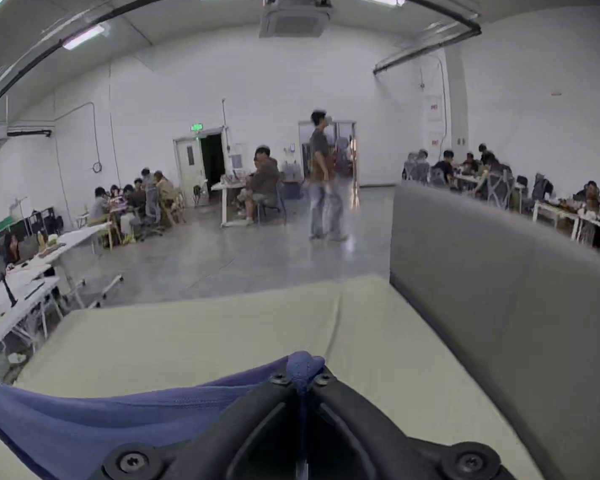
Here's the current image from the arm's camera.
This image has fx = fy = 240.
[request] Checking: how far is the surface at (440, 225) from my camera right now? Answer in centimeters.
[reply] 75.1 cm
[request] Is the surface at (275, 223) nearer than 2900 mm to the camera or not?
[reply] No
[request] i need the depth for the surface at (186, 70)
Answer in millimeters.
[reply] 5119 mm
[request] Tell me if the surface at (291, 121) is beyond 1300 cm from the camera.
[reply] No
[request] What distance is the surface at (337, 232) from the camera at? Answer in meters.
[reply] 3.289 m
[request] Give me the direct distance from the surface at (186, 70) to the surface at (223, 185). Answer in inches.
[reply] 173.3 in
